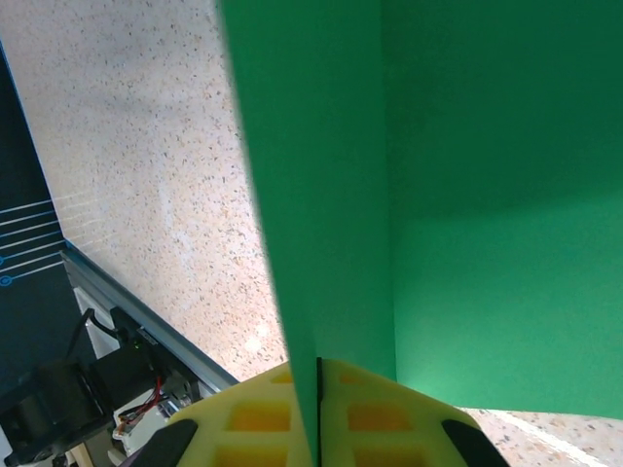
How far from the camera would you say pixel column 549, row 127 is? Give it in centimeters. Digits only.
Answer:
12.0
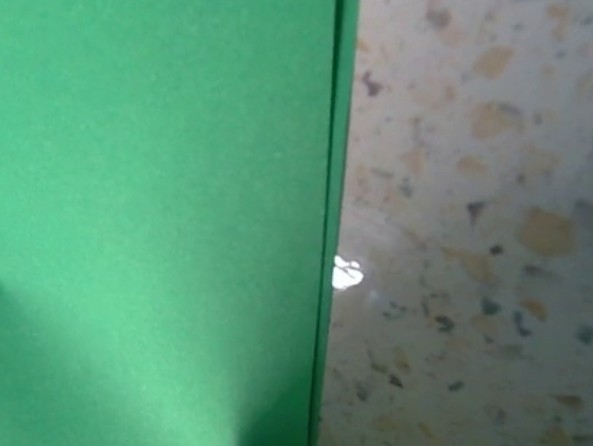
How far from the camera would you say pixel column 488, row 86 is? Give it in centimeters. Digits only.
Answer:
4.9
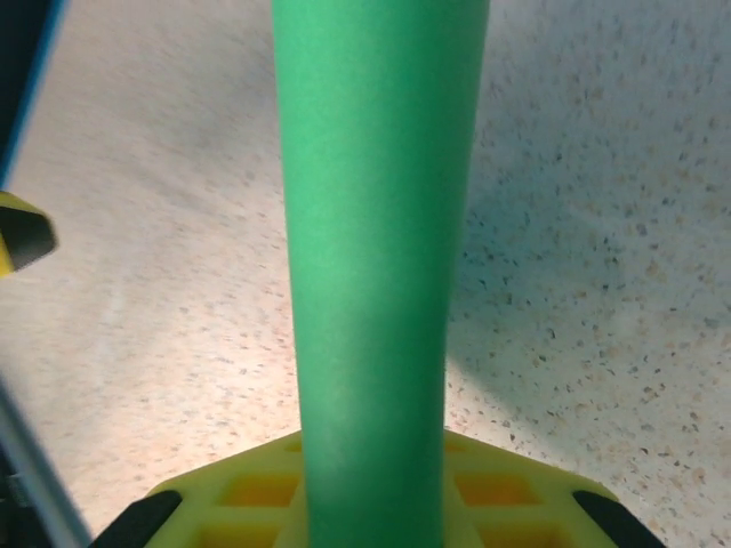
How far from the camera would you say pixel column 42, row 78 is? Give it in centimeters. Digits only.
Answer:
50.2
